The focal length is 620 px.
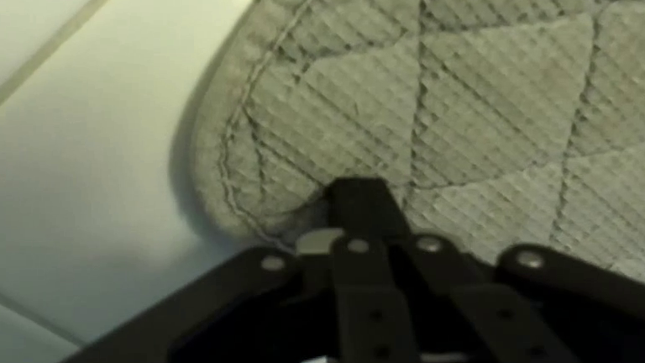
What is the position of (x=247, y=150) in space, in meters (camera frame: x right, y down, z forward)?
(-0.019, -0.008, 0.155)

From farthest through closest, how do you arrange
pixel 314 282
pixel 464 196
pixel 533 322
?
pixel 464 196 > pixel 314 282 > pixel 533 322

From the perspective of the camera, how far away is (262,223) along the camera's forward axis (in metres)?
0.171

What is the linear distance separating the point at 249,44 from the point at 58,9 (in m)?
0.043

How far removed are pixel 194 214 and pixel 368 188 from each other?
49 millimetres

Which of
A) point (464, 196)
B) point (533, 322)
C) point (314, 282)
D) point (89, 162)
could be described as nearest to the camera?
point (533, 322)

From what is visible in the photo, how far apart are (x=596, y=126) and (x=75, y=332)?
0.543ft

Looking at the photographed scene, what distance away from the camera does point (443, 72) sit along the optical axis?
162mm

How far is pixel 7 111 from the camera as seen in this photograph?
136 mm

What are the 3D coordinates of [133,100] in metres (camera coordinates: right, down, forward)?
(-0.046, -0.020, 0.145)

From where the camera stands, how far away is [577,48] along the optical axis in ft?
0.562

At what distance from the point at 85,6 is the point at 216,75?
3.4 centimetres

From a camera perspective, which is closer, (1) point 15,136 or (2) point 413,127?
(1) point 15,136

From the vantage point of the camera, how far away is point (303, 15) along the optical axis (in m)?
0.143

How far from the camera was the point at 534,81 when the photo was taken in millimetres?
171

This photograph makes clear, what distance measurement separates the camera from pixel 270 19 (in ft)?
0.461

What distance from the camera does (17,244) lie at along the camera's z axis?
0.157 metres

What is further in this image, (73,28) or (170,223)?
(170,223)

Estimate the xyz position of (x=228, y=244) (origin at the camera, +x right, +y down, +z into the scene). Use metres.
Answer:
(-0.028, 0.019, 0.181)

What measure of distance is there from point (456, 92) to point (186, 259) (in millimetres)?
89

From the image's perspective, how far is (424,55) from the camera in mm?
158

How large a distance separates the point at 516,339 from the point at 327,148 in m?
0.078

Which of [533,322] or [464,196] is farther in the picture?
[464,196]
